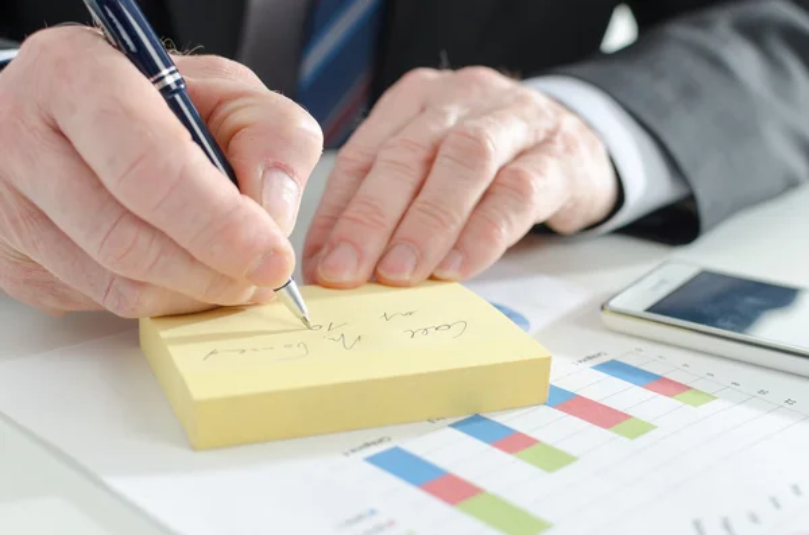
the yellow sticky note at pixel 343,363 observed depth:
0.393 metres
